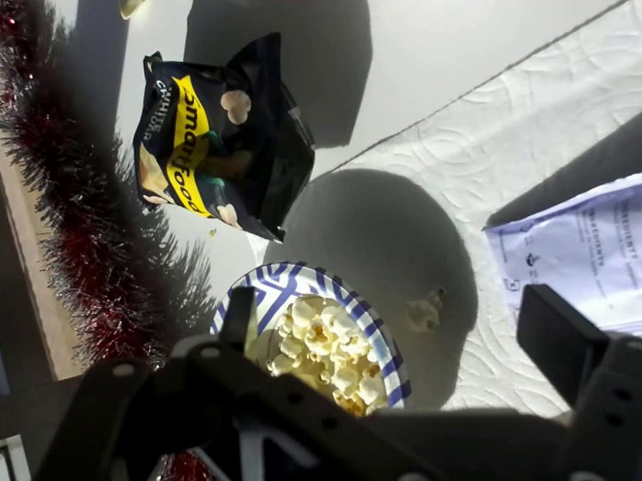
Q1. In three-dimensional space, how far apart are pixel (279, 287) and the packet at (588, 251)?
A1. approx 171 millimetres

Q2. How far is pixel (487, 31) away from pixel (614, 387)?
A2. My estimate is 208 millimetres.

Q3. Any idea how far pixel (73, 172) is from pixel (497, 306)?
A3. My estimate is 424 millimetres.

